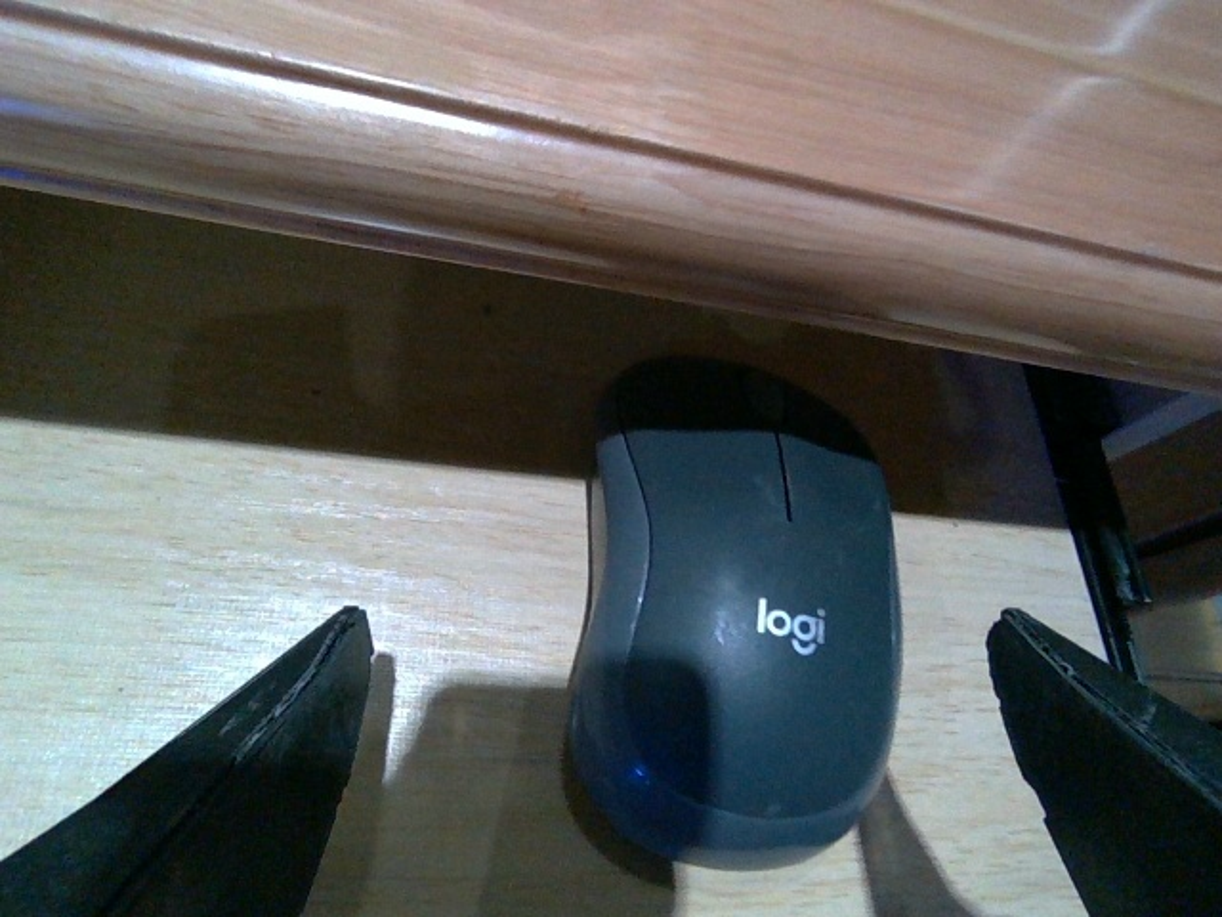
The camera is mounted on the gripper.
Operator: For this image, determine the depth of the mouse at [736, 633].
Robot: around 115 mm
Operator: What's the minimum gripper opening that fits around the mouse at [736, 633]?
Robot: around 53 mm
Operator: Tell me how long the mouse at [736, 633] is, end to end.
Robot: around 88 mm
